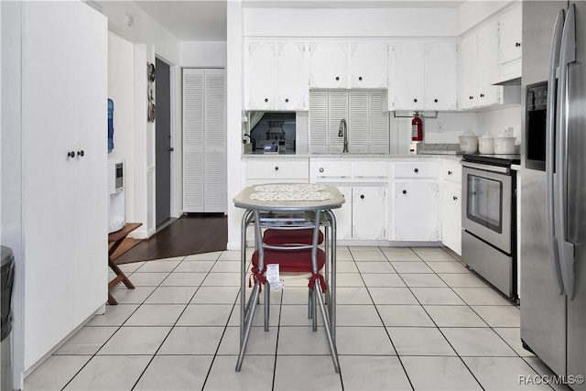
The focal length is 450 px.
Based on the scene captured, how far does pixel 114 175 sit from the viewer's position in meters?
3.72

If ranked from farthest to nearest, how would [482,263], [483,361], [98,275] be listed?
[482,263] > [98,275] > [483,361]

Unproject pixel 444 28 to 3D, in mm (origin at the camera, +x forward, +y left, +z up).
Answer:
(4641, -1563, 1719)

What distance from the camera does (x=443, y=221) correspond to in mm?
4371

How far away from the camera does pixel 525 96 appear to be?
2137 millimetres

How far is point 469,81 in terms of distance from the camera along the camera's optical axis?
4457 millimetres

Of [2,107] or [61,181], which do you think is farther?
[61,181]

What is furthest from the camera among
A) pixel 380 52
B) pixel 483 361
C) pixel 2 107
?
pixel 380 52

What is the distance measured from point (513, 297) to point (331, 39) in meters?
3.09

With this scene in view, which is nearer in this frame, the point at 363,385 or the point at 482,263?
the point at 363,385

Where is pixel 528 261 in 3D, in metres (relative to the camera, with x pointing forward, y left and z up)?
(2.05, -1.08, -0.30)

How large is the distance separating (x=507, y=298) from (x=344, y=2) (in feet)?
10.3

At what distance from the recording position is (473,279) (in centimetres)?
346

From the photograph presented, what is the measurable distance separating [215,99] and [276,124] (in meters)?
1.47

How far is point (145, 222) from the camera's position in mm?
5020

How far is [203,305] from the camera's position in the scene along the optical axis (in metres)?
2.91

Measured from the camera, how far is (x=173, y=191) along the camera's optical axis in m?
6.43

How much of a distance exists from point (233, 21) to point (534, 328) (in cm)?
370

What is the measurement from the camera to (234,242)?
447 centimetres

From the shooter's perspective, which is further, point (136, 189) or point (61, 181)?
point (136, 189)

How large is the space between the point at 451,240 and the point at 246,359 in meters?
2.61

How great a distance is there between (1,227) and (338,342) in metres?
1.63

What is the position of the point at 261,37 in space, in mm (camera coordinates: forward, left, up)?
(4672, 328, 1645)
